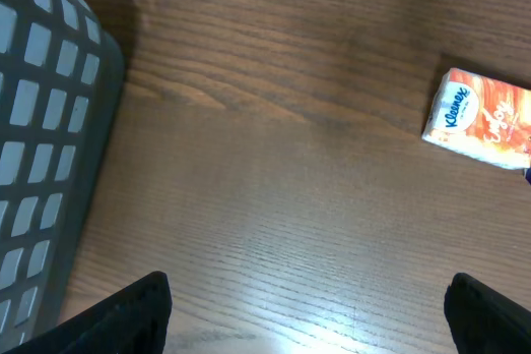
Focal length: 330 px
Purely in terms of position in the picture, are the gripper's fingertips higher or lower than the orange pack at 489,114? lower
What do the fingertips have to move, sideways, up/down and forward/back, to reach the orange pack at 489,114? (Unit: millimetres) right by 129, up by 9, forward by 154
